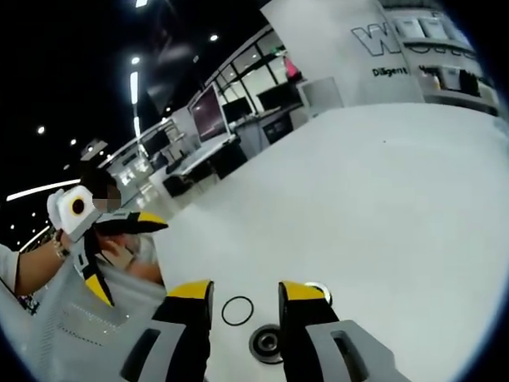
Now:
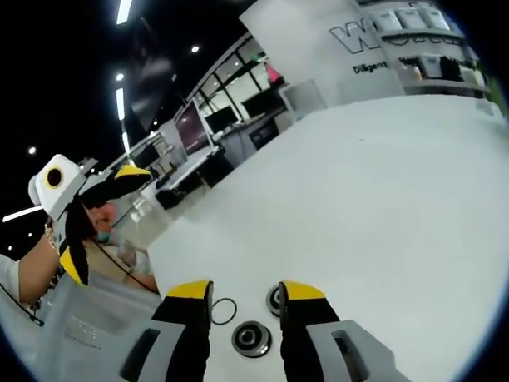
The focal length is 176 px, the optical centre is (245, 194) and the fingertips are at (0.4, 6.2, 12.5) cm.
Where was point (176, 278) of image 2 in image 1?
[183, 271]
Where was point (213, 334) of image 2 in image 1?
[220, 335]
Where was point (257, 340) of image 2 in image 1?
[278, 346]
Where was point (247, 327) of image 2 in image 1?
[269, 331]
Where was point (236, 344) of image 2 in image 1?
[254, 349]
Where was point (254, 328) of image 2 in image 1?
[276, 333]
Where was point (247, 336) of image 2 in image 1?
[268, 341]
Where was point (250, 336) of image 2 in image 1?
[272, 342]
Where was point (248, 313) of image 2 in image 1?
[266, 314]
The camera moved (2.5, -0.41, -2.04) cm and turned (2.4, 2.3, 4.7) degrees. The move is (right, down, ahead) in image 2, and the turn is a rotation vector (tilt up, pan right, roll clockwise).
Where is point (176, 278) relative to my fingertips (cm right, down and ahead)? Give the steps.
In image 1: (183, 271)
Lens distortion: too large to triangulate
Depth by eye ≈ 31.1 cm
Right of the camera ≈ -14.2 cm
Down from the camera ≈ 17.3 cm
Offset = (right, down, depth) − fingertips = (-14.2, 17.3, 31.1) − (0.4, 6.2, 12.5) = (-14.6, 11.1, 18.6) cm
Between the fingers? no
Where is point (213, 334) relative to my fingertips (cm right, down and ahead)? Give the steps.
In image 1: (220, 335)
Lens distortion: too large to triangulate
Depth by eye ≈ 17.3 cm
Right of the camera ≈ -4.3 cm
Down from the camera ≈ 18.4 cm
Offset = (right, down, depth) − fingertips = (-4.3, 18.4, 17.3) − (0.4, 6.2, 12.5) = (-4.7, 12.2, 4.8) cm
Between the fingers? no
